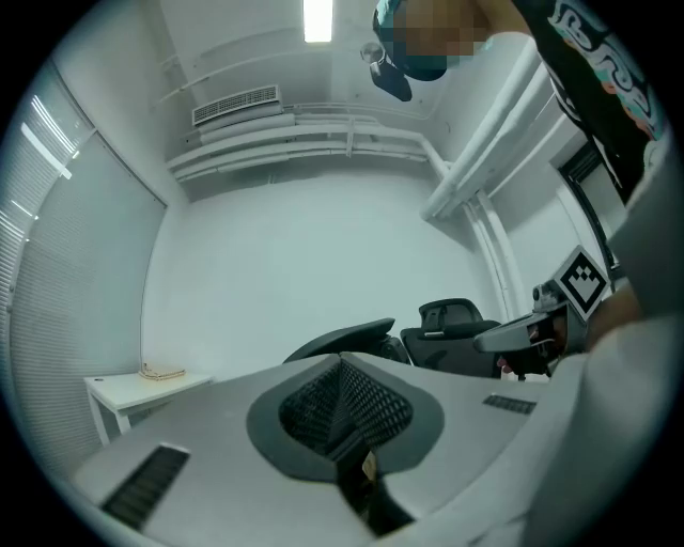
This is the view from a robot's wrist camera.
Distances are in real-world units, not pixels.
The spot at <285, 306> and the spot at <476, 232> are 177 centimeters apart.
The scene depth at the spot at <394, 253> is 140 centimeters.
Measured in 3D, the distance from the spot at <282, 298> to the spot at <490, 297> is 201 centimeters.
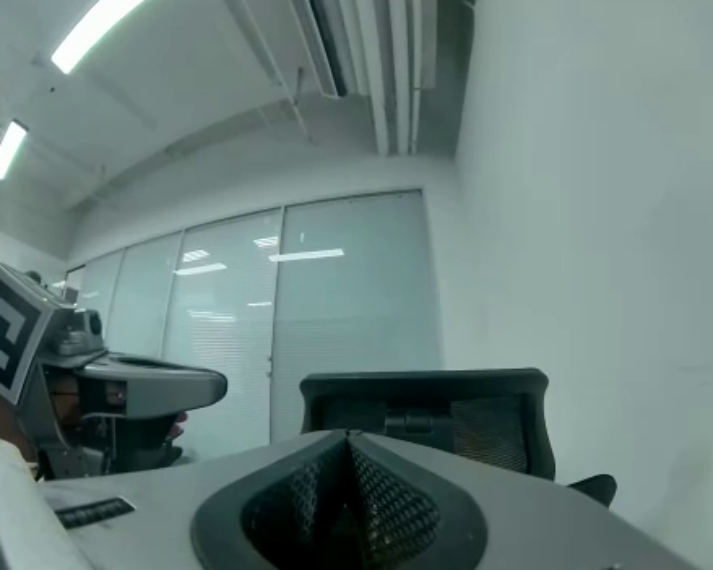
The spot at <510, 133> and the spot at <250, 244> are 178 centimeters apart.
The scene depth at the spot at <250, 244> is 182 centimeters.
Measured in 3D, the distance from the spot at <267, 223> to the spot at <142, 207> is 192 centimeters.
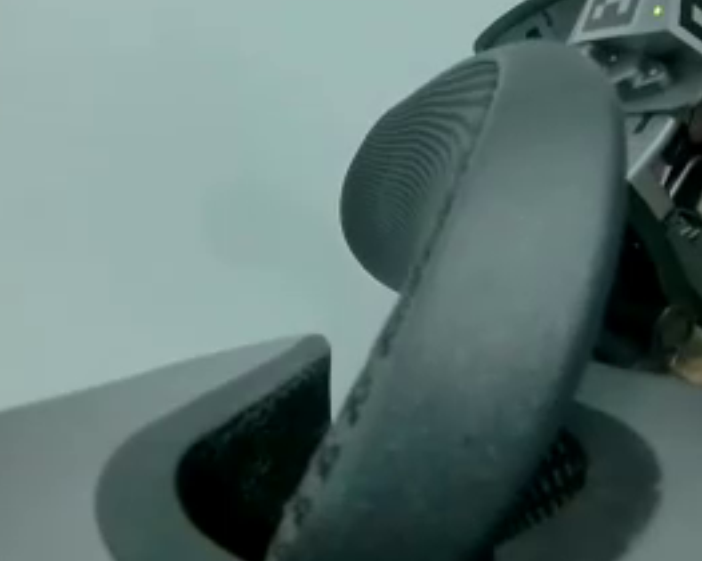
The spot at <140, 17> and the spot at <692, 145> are 113 centimeters apart.
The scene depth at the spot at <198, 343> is 97 centimeters.
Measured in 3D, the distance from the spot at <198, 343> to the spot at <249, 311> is 14 centimeters.
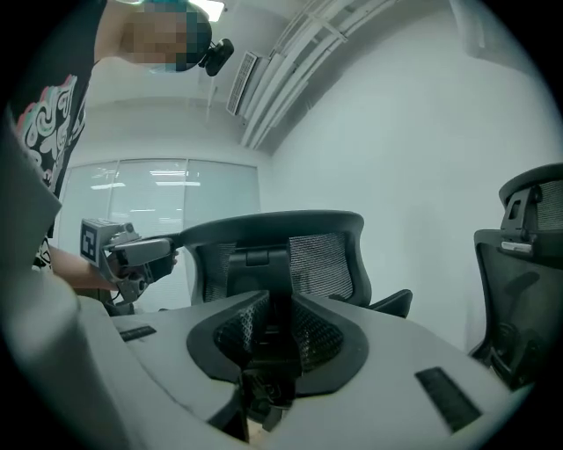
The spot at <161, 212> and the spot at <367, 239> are 219 centimeters apart.
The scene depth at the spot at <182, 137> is 151 centimeters.
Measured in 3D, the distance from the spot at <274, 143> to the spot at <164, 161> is 174 centimeters.
